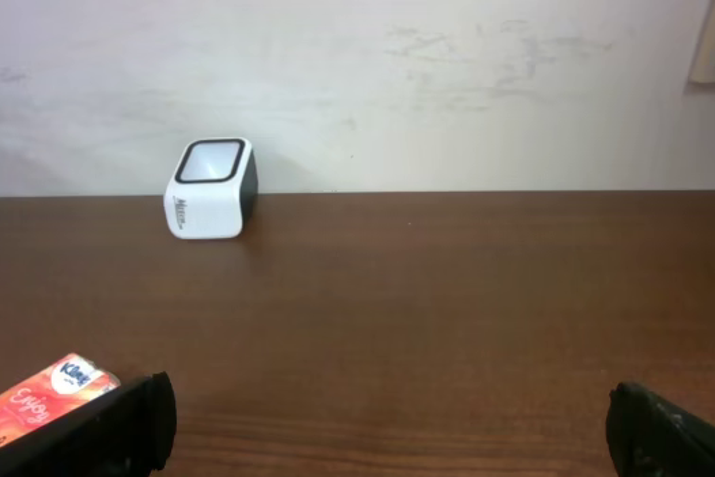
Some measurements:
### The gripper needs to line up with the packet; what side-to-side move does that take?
left 0.23 m

